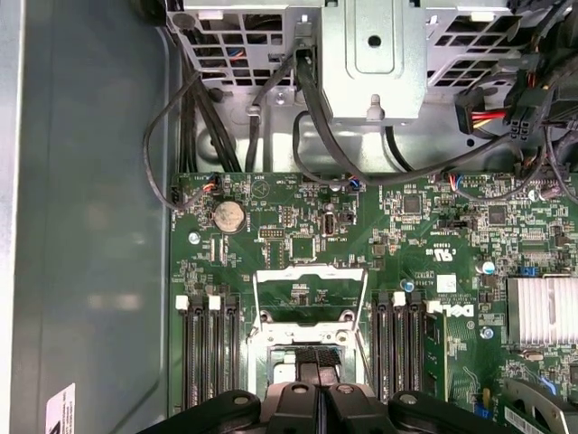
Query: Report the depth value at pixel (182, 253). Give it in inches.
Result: 9.4 in.
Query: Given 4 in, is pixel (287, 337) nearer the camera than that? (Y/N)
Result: N.
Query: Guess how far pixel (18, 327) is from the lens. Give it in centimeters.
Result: 10.7 cm.
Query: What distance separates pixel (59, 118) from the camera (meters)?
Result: 0.127 m.
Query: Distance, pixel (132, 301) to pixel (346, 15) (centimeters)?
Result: 17.7 cm.
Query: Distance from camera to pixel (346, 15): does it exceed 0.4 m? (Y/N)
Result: N.
